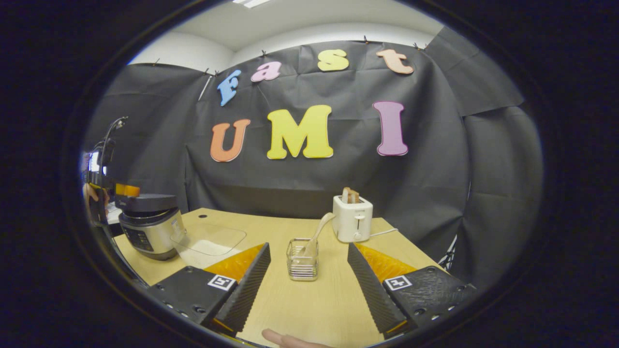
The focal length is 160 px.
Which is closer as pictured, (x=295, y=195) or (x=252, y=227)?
(x=252, y=227)

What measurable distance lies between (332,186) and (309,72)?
30.36 inches

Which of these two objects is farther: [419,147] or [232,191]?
[232,191]

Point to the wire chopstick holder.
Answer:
(302,259)

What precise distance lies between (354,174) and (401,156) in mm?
243

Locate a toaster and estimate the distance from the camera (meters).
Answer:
[353,217], 0.499 meters

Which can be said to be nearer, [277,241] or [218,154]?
[277,241]

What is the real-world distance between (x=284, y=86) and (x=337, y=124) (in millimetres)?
456

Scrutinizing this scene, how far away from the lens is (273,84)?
2.577 ft

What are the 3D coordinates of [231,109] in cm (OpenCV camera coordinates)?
(-52.0, -61.7, 89.3)

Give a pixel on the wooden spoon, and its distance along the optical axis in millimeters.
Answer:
(319, 229), 378 millimeters

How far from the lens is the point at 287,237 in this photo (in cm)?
57.8

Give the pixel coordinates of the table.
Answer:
(309, 309)

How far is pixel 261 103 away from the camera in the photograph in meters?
0.823

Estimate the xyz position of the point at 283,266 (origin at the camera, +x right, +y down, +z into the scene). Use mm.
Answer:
(-63, 240, 383)

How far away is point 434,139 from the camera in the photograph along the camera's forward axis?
1.765 ft

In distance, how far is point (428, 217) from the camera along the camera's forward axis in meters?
0.593

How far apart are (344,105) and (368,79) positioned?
24.3 cm

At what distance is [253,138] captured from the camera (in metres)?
0.840

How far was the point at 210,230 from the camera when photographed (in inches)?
22.77

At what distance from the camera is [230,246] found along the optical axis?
468 millimetres
